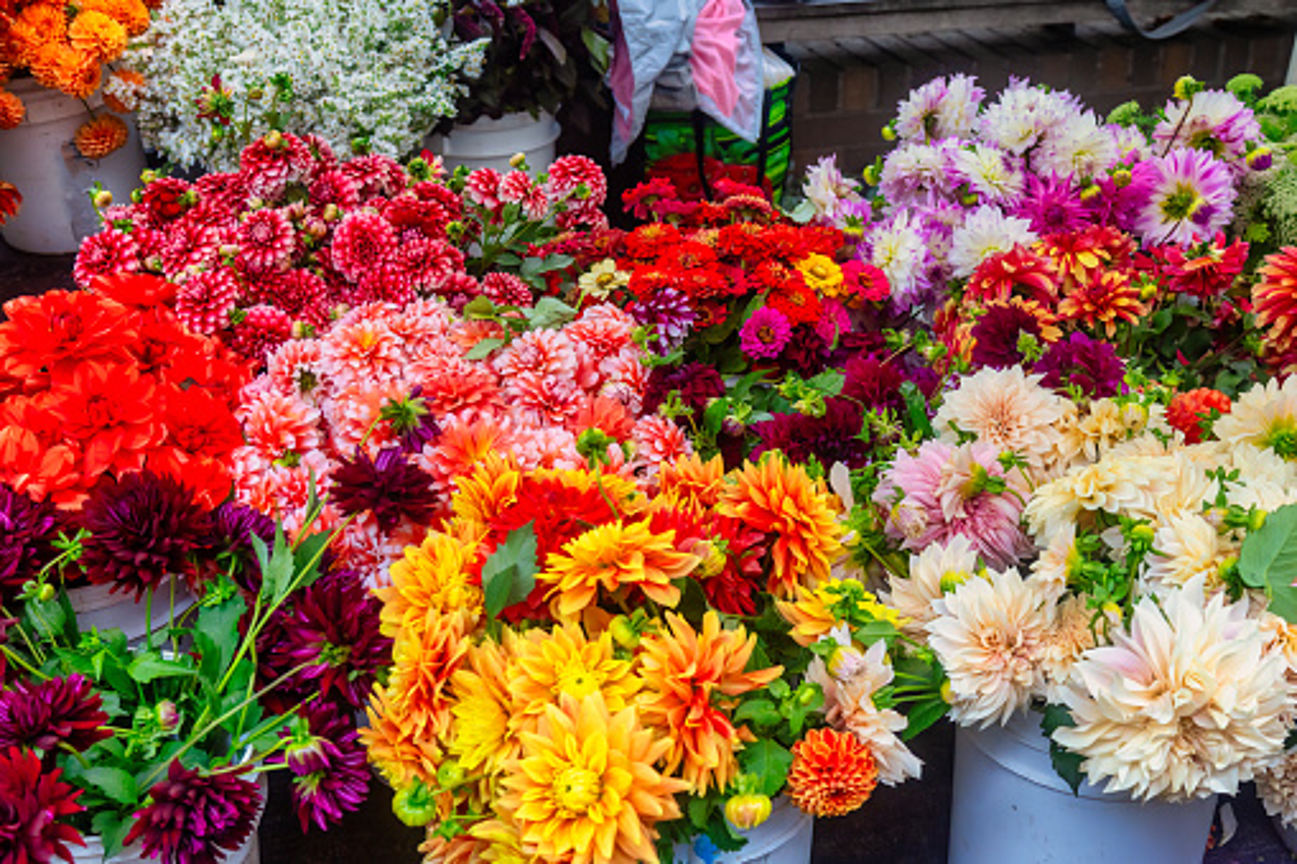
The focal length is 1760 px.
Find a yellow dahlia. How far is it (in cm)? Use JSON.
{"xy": [699, 697], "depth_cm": 142.0}
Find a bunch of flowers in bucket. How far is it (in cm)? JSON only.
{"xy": [329, 235], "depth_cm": 211.1}
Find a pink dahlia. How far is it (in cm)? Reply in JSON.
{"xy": [956, 500], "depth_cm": 160.7}
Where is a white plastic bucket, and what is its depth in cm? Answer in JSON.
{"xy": [498, 141], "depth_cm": 305.8}
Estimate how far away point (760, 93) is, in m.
3.087
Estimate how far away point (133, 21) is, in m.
2.725
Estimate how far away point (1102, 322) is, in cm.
192.2
